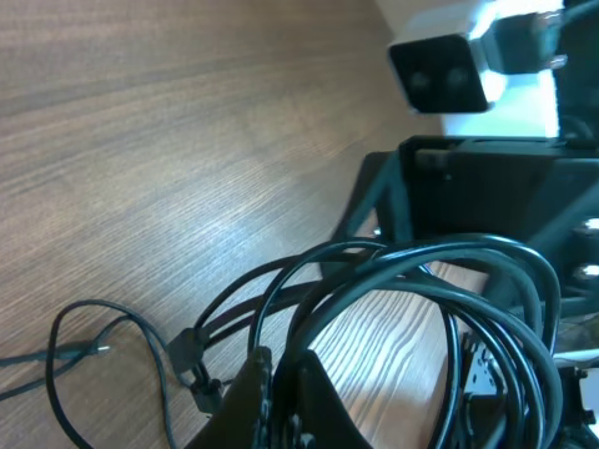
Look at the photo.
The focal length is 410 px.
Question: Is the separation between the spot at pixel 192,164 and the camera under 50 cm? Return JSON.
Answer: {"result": true}

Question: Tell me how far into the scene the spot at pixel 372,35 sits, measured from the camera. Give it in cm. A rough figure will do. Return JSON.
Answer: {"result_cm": 77}

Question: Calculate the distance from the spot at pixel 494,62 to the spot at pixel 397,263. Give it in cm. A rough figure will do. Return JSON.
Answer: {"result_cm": 11}

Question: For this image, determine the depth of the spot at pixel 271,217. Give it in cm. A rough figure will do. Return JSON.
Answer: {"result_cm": 42}

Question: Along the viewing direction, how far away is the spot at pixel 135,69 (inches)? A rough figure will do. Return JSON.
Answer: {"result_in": 14}

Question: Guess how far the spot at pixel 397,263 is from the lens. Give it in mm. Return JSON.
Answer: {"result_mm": 106}

